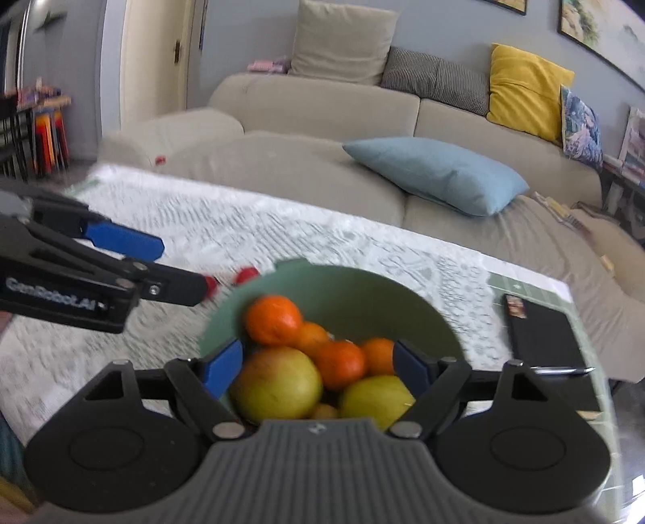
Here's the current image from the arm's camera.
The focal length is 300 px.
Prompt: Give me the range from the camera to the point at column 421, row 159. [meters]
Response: The point at column 421, row 159 has a depth from the camera of 0.679 m.

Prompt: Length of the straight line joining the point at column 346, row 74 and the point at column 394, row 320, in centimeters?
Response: The actual distance between the point at column 346, row 74 and the point at column 394, row 320 is close to 125.6 cm.

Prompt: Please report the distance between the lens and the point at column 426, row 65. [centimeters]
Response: The z-distance from the camera to the point at column 426, row 65 is 102.7 cm.

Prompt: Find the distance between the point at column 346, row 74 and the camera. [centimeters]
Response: From the lens, the point at column 346, row 74 is about 113.0 cm away.

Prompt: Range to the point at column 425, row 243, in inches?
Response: The distance from the camera to the point at column 425, row 243 is 20.7 in.

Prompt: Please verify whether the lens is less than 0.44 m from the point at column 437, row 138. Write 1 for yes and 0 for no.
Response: 0

